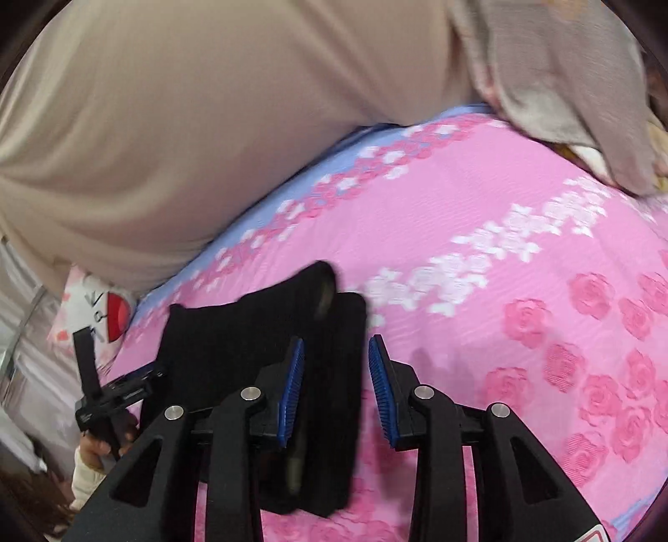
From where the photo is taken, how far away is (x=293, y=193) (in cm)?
50.3

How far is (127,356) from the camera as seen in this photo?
0.529 m

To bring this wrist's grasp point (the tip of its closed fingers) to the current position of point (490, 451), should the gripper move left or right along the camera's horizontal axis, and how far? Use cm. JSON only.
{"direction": "right", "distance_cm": 4.3}

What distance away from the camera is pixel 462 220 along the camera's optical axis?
0.770 feet

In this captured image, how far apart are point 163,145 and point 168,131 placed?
0.099 ft

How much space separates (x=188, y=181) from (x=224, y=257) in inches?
7.30

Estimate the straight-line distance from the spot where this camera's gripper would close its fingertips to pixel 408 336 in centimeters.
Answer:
8.2

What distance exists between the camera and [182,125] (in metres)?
0.356

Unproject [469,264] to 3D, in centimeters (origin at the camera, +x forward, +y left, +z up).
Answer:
(20.0, -11.3, 1.1)

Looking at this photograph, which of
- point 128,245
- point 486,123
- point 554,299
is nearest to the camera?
point 554,299

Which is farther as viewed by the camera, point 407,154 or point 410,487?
point 407,154

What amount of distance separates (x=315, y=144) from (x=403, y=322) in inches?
17.76

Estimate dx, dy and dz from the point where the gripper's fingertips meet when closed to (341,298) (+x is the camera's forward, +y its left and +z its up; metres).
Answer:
(0.105, -0.004, 0.017)

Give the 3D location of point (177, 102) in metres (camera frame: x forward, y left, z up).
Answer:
(0.320, 0.285, 0.315)

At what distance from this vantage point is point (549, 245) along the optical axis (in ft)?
0.536

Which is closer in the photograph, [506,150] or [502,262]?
[502,262]

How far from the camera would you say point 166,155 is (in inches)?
15.28

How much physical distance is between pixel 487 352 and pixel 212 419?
164mm

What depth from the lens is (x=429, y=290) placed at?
0.677 ft

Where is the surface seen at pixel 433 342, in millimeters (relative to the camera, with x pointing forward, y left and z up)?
(175, -71, -48)

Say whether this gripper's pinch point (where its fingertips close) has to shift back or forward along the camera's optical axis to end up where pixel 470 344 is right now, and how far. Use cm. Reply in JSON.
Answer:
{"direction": "forward", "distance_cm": 3.0}

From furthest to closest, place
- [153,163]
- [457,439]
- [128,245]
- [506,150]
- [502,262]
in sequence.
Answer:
[128,245] > [153,163] > [506,150] > [502,262] > [457,439]

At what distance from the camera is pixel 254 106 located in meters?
0.379

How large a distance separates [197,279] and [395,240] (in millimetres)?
459

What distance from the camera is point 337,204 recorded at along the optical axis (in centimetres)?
38.5

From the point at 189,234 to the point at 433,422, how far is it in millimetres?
684
